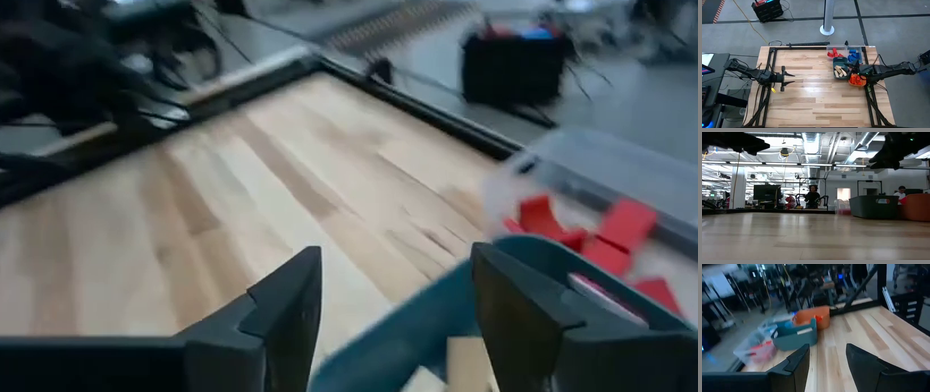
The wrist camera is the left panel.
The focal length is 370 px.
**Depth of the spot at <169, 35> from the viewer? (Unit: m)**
0.955m.

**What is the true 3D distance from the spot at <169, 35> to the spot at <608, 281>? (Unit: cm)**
106.9cm.

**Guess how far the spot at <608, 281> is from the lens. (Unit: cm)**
23.4cm.

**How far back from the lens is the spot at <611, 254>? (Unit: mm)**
291mm.

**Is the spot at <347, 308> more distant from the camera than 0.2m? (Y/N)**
Y.

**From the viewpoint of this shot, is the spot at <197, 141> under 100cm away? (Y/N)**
Y.

